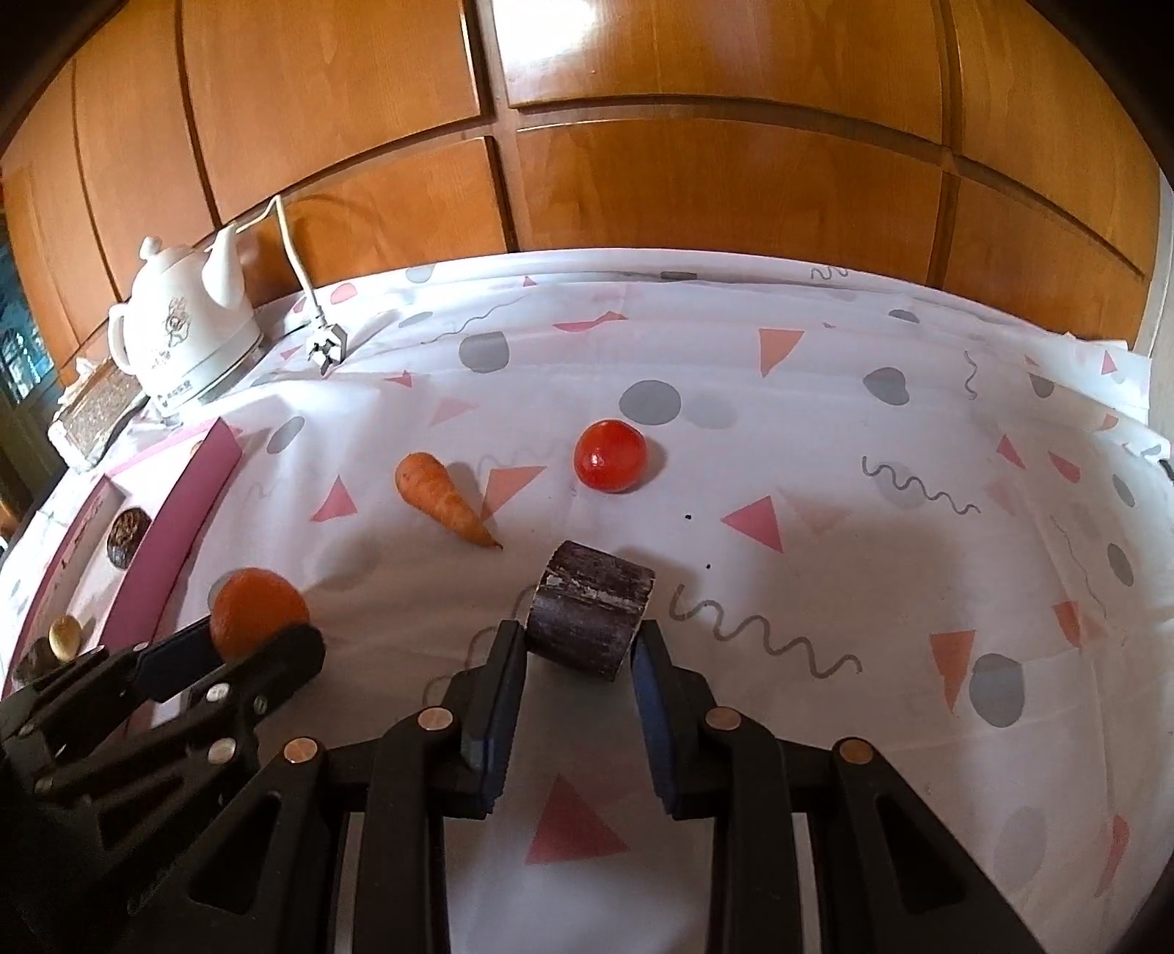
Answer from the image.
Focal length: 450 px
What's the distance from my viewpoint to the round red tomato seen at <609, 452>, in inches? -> 6.7in
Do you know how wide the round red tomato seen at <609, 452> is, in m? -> 0.028m
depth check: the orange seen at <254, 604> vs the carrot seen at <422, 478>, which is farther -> the carrot
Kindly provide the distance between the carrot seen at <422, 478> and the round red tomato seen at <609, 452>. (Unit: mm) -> 75mm
